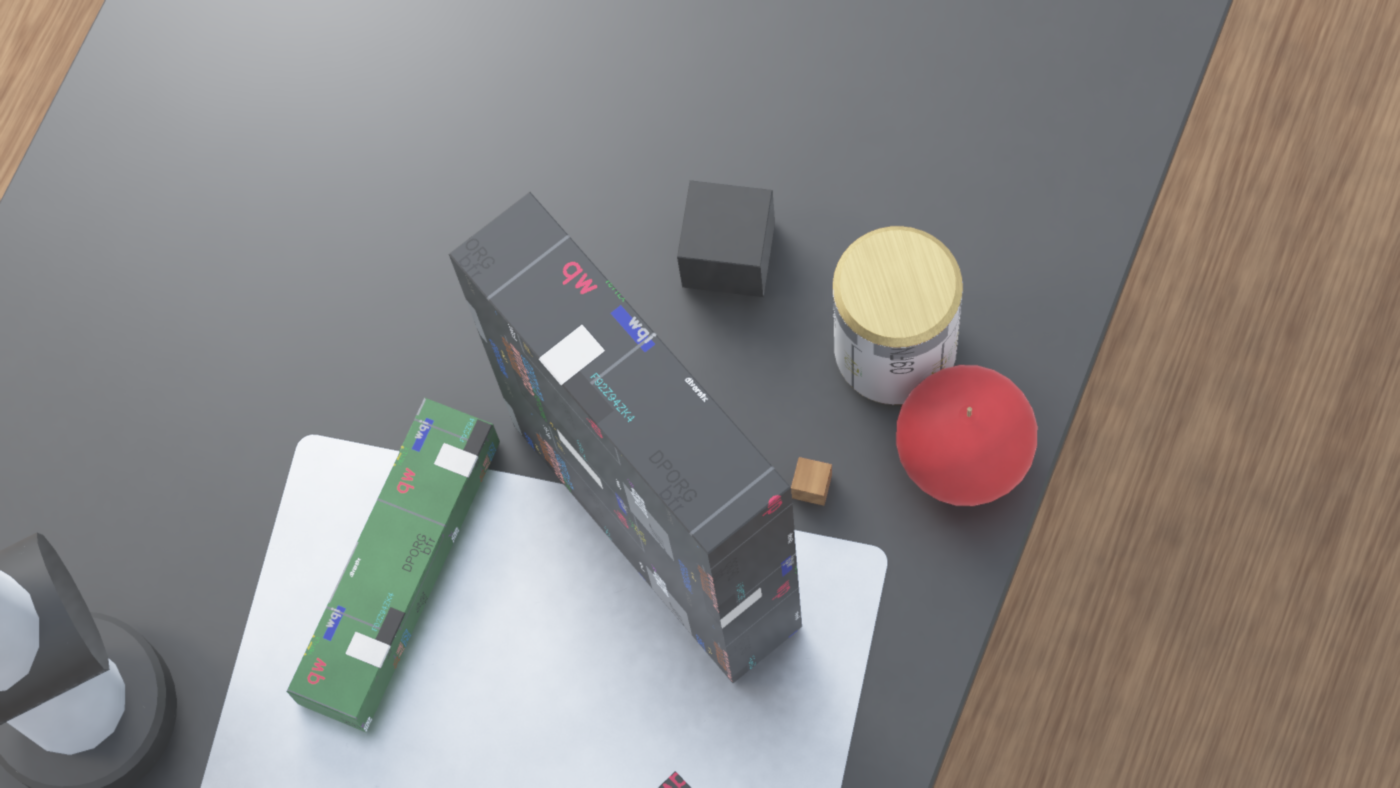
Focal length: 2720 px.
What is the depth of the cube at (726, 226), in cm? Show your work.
Physical size ≈ 6.7 cm
Opposite edges: (719, 291), (732, 185)
Apparent size = √((732 - 719)² + (291 - 185)²) = 107 px
Distance = focal length × physical size / apparent size = 2720 × 6.7 / 107 = 170.3 cm
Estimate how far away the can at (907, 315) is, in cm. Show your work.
Physical size ≈ 7.1 cm
Opposite edges: (834, 315), (959, 315)
Apparent size = 959 - 834 = 125 px
Distance = focal length × physical size / apparent size = 2720 × 7.1 / 125 = 154.5 cm
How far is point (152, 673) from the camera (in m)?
1.582
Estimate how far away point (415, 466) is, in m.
1.613
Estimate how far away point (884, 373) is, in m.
1.592
